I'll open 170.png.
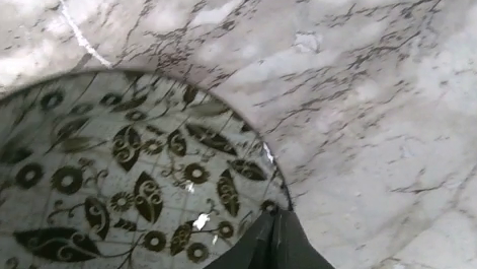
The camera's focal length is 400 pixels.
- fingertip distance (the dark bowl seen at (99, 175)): 7.4 cm
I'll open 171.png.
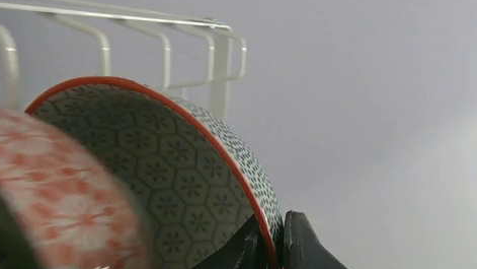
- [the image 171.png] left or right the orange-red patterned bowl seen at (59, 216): left
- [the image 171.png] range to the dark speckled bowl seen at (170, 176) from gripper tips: 5.0 cm
